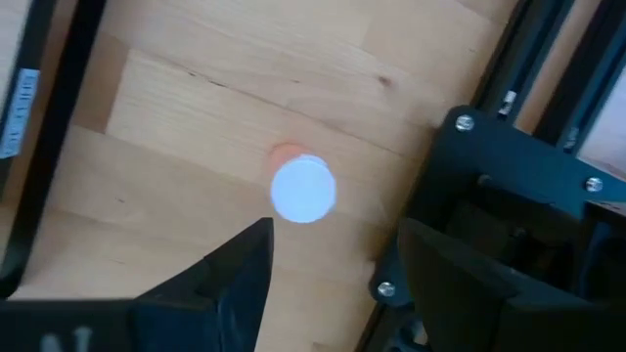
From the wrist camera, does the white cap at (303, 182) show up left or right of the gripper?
Left.

